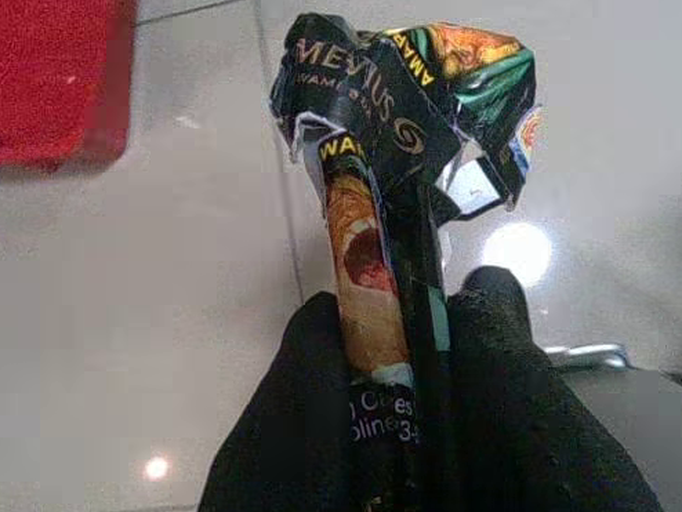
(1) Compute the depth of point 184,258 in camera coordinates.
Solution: 64.7 centimetres
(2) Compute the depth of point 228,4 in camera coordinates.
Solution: 64.0 centimetres
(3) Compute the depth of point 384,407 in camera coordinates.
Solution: 7.4 centimetres
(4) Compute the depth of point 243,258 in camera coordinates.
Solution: 63.7 centimetres
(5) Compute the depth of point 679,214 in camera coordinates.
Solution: 55.5 centimetres
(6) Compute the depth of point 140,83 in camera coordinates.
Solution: 65.9 centimetres
